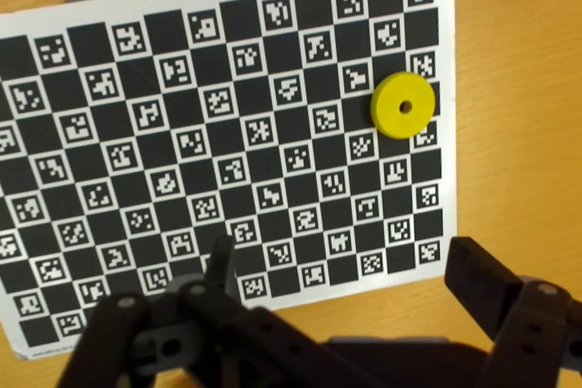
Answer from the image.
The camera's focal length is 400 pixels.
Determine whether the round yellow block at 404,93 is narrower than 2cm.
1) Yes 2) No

2)

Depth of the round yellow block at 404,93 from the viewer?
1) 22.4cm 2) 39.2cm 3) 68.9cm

1)

